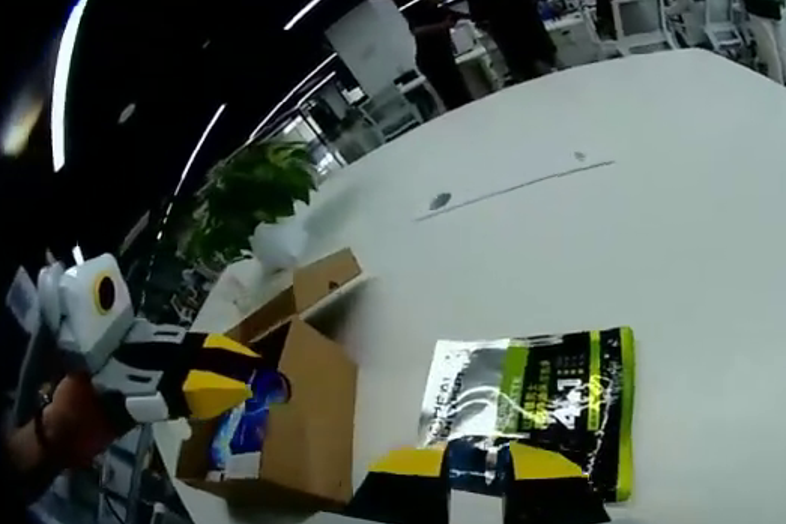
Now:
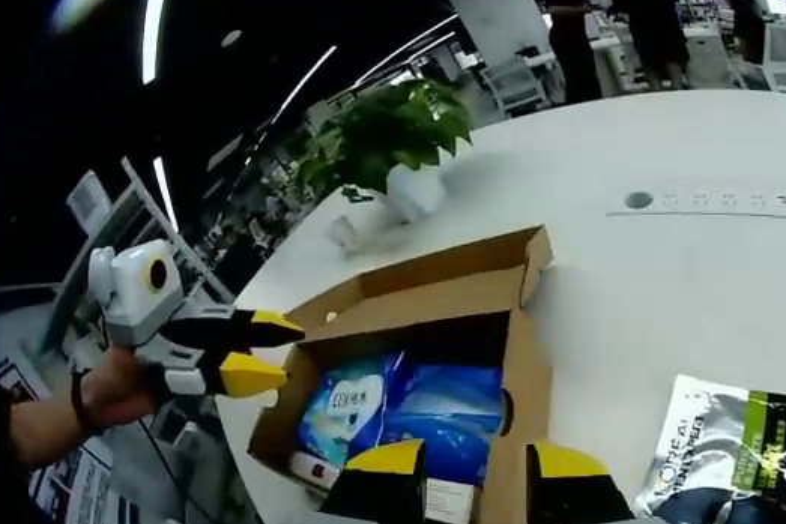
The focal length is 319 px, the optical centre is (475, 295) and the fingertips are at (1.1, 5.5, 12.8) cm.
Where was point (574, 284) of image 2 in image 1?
[379, 288]
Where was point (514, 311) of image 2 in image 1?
[294, 322]
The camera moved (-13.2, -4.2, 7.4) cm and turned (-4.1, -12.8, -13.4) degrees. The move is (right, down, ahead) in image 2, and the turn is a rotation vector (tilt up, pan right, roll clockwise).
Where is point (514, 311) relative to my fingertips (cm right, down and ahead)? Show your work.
Match in image 1: (294, 322)
Lens distortion: too large to triangulate
Estimated depth ~ 21.5 cm
Right of the camera = (x - centre x) * depth / focal length = (514 - 475) * 21.5 / 319 = 2.6 cm
Down from the camera = (y - centre y) * depth / focal length = (311 - 295) * 21.5 / 319 = 1.1 cm
From the fingertips = (right, down, depth) - fingertips = (2.6, 1.1, 21.5) - (1.1, 5.5, 12.8) = (1.5, -4.4, 8.7) cm
Is that point where the fingertips would close? no
